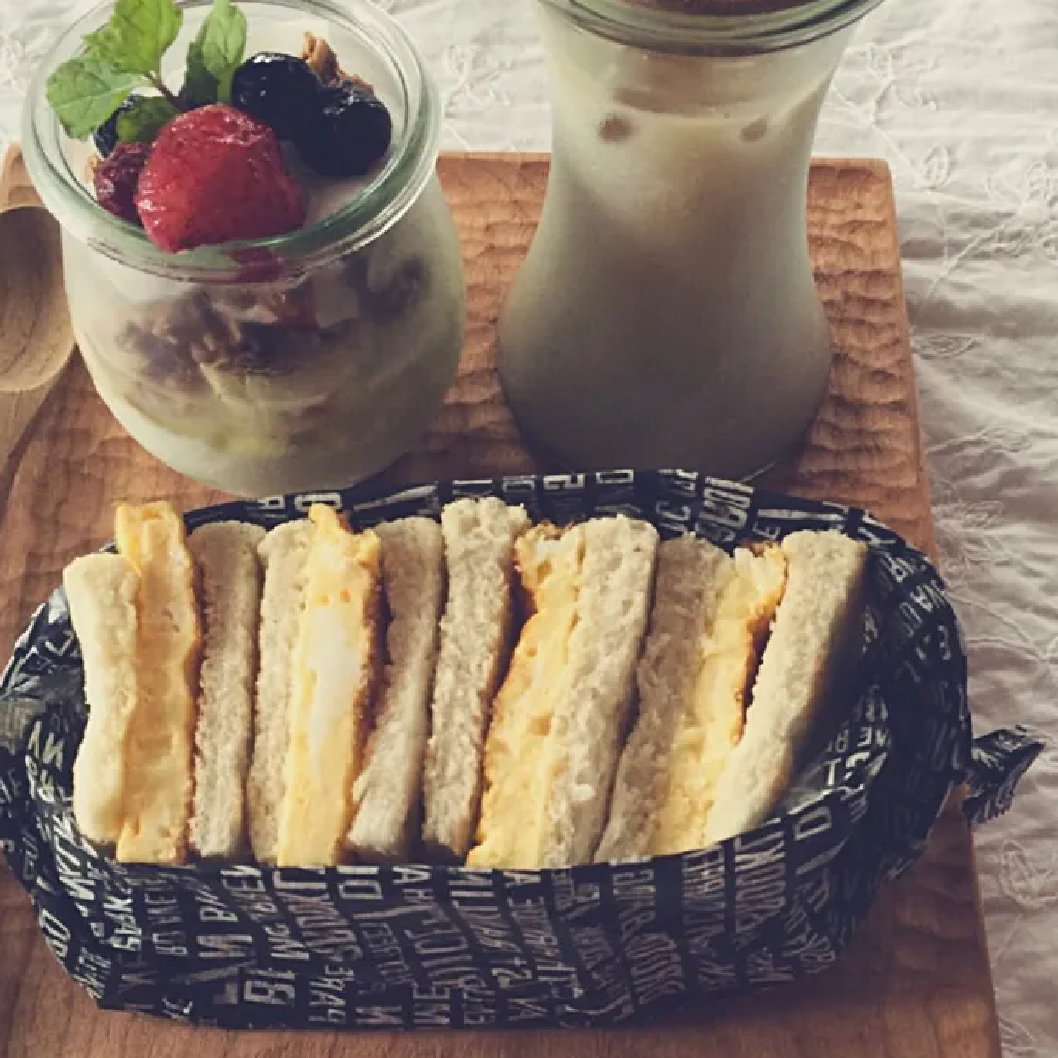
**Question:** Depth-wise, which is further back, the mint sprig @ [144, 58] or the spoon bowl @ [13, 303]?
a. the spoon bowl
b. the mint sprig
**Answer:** a. the spoon bowl

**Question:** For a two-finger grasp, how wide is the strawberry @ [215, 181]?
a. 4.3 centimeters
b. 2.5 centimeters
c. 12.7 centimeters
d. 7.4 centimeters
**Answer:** b. 2.5 centimeters

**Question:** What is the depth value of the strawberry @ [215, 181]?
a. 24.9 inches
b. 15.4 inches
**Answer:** b. 15.4 inches

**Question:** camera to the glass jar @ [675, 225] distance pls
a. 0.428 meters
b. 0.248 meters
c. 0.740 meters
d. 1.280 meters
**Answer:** a. 0.428 meters

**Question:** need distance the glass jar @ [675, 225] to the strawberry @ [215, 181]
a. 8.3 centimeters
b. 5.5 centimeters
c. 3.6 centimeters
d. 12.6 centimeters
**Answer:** a. 8.3 centimeters

